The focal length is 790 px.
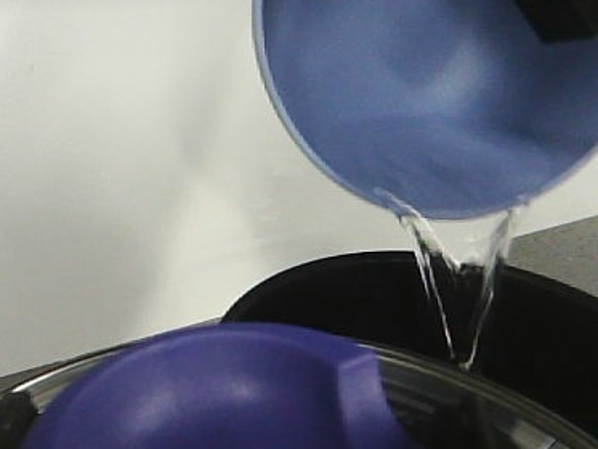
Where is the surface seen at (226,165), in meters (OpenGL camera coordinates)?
(-0.046, 0.037, -0.501)

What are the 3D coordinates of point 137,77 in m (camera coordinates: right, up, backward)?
(-0.092, 0.083, -0.444)

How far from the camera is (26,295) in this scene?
1.530 ft

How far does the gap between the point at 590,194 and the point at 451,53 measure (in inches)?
17.49

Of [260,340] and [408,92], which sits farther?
[408,92]

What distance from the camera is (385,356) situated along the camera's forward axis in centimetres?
20.5

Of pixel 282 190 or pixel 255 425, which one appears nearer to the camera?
pixel 255 425

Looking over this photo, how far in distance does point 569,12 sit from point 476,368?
18.2 centimetres

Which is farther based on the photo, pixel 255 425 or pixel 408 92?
pixel 408 92

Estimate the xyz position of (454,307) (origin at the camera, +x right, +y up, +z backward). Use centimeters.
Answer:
(6.7, -3.6, -35.0)

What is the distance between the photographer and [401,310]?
358mm

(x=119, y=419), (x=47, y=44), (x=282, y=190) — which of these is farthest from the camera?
(x=282, y=190)

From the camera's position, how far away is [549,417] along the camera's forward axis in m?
0.185

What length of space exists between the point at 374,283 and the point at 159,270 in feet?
0.663

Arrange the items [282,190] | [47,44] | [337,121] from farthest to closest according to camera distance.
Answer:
[282,190] > [47,44] > [337,121]

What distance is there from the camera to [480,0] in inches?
12.77

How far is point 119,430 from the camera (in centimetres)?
10.0

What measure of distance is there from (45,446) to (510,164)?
0.804 feet

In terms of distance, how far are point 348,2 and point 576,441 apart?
0.193 meters

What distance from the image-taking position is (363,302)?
1.159 ft

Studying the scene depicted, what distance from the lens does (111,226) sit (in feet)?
1.565

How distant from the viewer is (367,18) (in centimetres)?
31.6
